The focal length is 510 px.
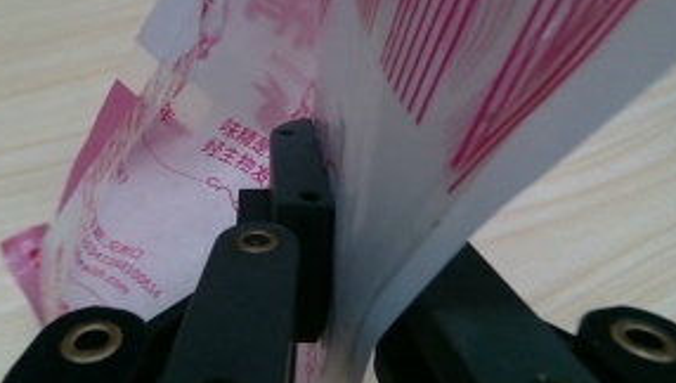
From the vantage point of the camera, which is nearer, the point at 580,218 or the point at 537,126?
the point at 537,126

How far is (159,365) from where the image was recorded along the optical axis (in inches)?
2.40

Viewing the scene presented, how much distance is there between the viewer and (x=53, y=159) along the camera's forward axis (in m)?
0.210

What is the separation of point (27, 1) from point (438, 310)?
0.987ft

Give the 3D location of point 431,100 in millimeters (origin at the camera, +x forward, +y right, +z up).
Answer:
(65, 11, 11)

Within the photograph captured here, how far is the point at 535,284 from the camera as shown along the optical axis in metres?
0.206

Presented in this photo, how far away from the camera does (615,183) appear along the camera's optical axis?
23.9 cm

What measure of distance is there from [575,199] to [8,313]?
230 mm

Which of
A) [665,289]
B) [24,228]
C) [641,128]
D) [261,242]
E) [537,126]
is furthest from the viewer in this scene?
[641,128]

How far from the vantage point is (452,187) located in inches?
2.48

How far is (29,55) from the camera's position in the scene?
243mm

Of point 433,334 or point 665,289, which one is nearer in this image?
point 433,334

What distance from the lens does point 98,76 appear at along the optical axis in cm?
24.0

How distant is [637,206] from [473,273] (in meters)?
0.192

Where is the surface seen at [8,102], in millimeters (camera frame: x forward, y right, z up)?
(225, -157, 42)

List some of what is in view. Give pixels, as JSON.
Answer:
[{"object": "pouch", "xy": [393, 81]}]

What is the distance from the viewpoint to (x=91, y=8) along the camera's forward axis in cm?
26.7
